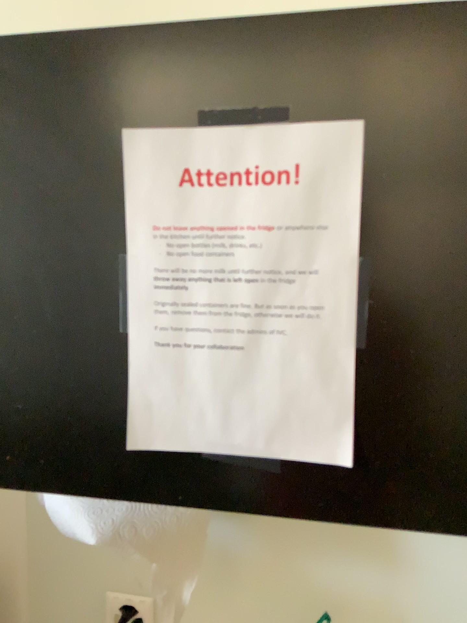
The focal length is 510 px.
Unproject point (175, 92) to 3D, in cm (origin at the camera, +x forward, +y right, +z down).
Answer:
(46, -5, -19)

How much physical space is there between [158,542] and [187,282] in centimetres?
41

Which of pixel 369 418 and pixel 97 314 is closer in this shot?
pixel 369 418

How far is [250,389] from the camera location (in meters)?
0.47

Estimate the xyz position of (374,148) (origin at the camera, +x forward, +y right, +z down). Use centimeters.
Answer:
(43, 12, -13)

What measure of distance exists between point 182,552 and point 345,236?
1.67 feet

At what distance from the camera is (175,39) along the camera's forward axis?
452 millimetres

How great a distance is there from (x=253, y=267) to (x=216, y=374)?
0.34ft

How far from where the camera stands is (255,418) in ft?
1.55

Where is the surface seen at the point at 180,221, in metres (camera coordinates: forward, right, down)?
(0.47, -0.05, -0.08)

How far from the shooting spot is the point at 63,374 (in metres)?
0.50

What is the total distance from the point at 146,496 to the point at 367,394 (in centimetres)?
24

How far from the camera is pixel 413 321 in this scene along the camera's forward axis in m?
0.44

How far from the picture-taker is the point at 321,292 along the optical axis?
45 centimetres

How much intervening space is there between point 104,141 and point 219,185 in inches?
4.6

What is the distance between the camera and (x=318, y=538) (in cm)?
83

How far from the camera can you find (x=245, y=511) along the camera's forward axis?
50 centimetres

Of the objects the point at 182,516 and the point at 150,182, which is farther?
the point at 182,516

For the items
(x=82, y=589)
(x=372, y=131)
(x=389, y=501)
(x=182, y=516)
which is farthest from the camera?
(x=82, y=589)

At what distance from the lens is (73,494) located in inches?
21.9

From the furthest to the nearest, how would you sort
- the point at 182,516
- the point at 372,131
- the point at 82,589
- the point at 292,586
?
the point at 82,589 → the point at 292,586 → the point at 182,516 → the point at 372,131

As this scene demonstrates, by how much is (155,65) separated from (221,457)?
0.36 m

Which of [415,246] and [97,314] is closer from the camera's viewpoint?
[415,246]
